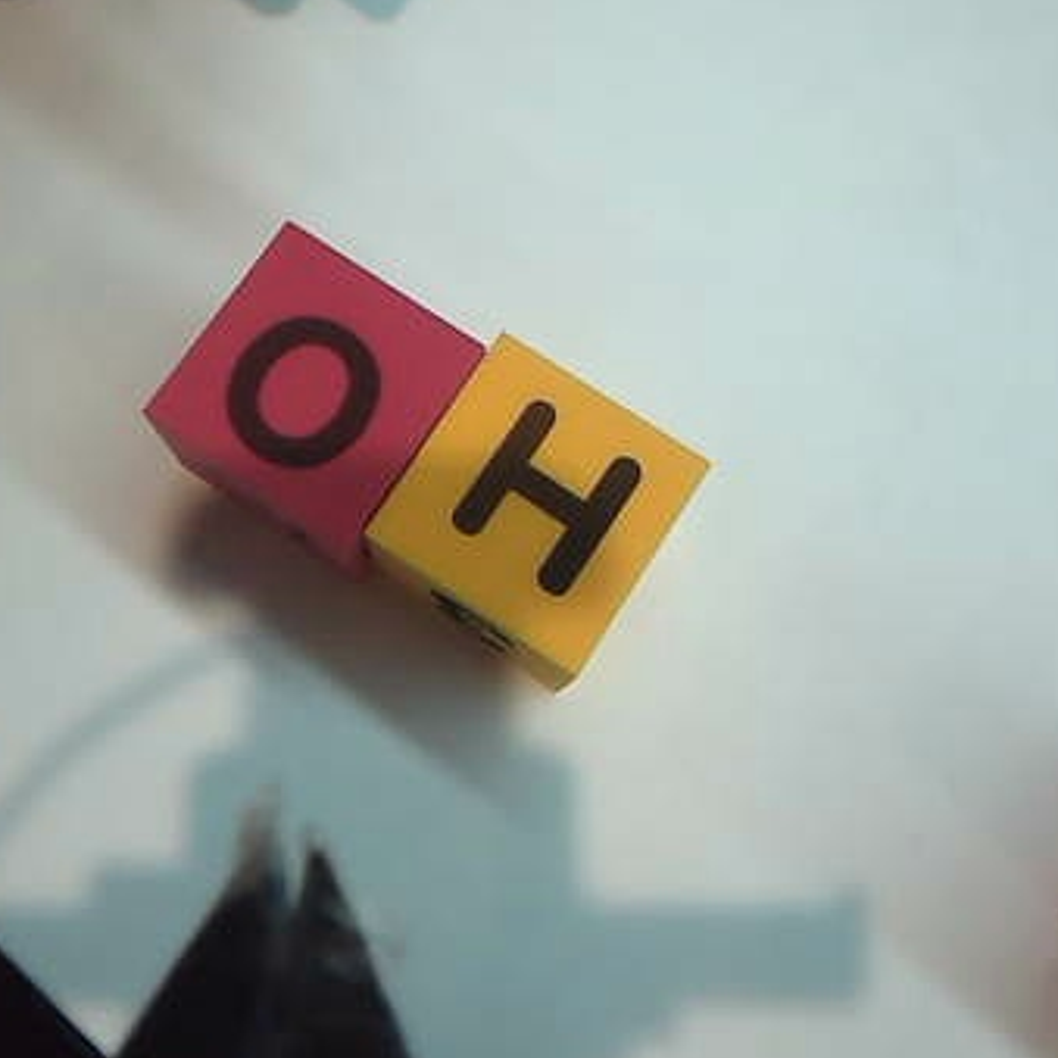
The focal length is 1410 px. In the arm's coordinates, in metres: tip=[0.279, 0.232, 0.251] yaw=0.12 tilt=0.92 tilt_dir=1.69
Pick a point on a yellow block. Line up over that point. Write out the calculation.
Yellow block: pixel (541, 497)
Where the gripper would land: (386, 875)
Gap right in the image ≈ 0.029 m
Gap up in the image ≈ 0.069 m
Image right, in the arm's axes = (cos(yaw), sin(yaw)) = (cos(0.12), sin(0.12)) = (0.993, 0.120)
Image up, in the arm's axes = (-sin(yaw), cos(yaw)) = (-0.120, 0.993)
Move = gap right * image right + gap up * image up = 0.029 * (0.993, 0.120) + 0.069 * (-0.120, 0.993) = (0.021, 0.072) m
Goal = tip + move = (0.279, 0.232) + (0.021, 0.072) = (0.300, 0.304) m
Distance to move = sqrt(0.021^2 + 0.072^2) = 0.075 m
Lined up before moving (within 0.02 m)? 0.075 >= 0.02, so no
